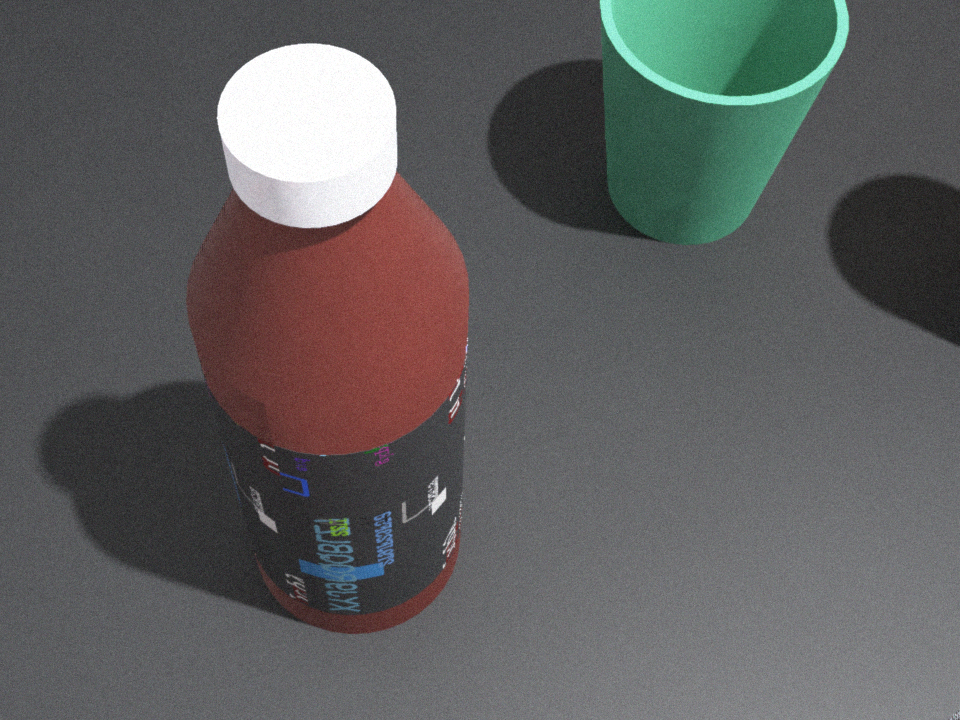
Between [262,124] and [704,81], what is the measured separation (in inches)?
9.69

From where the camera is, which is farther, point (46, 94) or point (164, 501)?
point (46, 94)

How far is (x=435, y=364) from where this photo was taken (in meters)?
0.281

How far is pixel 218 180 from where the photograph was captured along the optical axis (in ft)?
1.510

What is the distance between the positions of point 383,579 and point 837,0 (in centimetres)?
20.3

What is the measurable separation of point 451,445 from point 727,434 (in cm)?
12.5

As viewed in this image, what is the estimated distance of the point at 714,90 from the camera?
45.7 centimetres

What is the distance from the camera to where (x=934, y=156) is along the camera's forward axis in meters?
0.473

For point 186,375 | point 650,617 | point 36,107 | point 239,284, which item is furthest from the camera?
point 36,107

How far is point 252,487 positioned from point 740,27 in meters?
0.217

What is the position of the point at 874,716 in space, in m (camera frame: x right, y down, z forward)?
(0.104, 0.094, 0.378)

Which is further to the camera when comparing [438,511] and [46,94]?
[46,94]

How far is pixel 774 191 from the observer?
46.4cm

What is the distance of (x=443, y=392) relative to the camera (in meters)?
0.295

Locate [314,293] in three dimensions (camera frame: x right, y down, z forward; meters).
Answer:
(-0.030, -0.012, 0.259)

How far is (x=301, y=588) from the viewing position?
0.363m

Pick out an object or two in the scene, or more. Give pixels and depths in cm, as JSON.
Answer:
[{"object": "cup", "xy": [700, 139], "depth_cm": 39.5}]

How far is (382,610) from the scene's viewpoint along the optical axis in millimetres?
373
